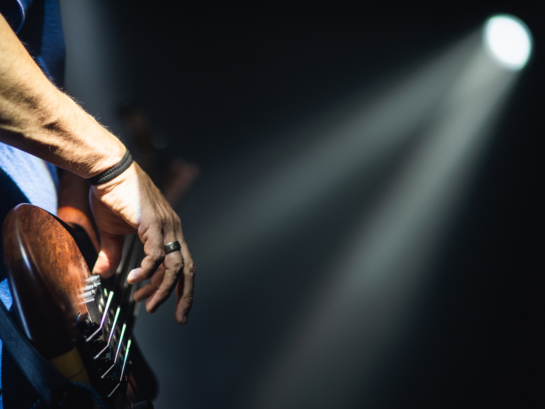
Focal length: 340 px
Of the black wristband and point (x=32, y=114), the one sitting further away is the black wristband.
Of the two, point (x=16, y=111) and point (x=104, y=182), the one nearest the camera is point (x=16, y=111).
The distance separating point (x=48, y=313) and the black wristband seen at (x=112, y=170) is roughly 17.4 cm.
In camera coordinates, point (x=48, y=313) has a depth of 31.8 cm.
